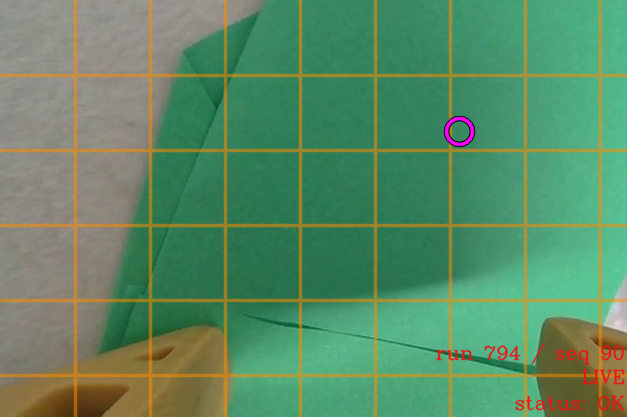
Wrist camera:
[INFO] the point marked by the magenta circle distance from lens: 4 inches
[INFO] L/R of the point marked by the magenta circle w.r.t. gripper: right
